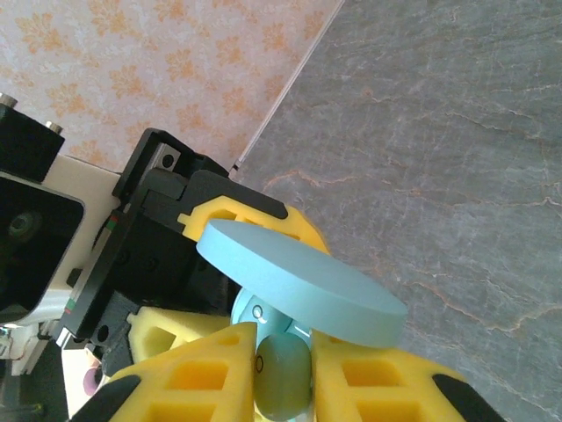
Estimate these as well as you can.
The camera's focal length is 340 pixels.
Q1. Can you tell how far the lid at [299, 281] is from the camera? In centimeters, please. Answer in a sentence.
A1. The camera is 7 cm from the lid at [299, 281].

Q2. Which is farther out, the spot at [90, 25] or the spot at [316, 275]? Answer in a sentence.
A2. My answer is the spot at [90, 25].

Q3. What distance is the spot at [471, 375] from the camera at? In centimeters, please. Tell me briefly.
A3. Depth: 31 cm.

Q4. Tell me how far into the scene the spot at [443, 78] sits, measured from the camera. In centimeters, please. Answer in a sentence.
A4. The spot at [443, 78] sits about 42 cm away.

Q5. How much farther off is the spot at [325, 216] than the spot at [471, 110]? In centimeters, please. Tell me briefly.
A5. 10 cm, approximately.

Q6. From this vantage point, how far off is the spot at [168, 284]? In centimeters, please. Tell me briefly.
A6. Approximately 16 cm.

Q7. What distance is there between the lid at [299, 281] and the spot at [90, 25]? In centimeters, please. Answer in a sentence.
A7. They're about 60 cm apart.

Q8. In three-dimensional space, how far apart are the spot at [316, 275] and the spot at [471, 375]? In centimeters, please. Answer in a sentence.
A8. My estimate is 32 cm.

